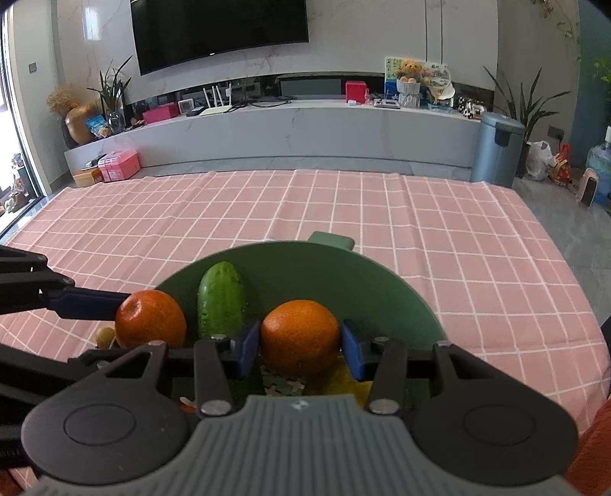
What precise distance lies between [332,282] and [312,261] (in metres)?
0.020

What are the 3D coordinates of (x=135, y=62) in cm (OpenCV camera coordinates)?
(-122.4, -143.0, 146.4)

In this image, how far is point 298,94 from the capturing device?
1.589 metres

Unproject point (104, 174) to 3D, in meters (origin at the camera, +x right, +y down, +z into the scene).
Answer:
(-1.448, -0.606, 1.660)

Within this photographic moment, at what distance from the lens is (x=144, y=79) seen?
1.569 meters

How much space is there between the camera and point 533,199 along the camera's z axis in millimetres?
1166

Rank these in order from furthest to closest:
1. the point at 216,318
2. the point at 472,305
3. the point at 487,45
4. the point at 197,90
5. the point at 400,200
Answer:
the point at 197,90
the point at 487,45
the point at 400,200
the point at 472,305
the point at 216,318

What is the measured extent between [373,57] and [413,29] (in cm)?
31.8

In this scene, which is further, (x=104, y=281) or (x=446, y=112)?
(x=446, y=112)

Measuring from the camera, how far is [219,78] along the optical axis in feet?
5.097

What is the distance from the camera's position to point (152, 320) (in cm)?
12.7

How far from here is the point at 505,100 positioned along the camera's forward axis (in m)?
1.267

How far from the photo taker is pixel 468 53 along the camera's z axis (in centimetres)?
115.4

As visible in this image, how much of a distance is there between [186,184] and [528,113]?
1.795 metres

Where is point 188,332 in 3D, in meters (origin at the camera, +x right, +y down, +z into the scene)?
(-0.083, 0.055, 0.192)

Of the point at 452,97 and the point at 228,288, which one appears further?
the point at 452,97

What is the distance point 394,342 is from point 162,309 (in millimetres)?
112

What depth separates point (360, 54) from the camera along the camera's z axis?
1.338m

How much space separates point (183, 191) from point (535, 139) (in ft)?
7.034

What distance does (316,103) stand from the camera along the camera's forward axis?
146.6cm

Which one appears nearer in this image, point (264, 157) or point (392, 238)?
point (392, 238)

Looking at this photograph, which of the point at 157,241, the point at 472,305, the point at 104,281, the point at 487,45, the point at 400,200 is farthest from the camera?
the point at 487,45

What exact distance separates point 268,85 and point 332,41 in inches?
19.59
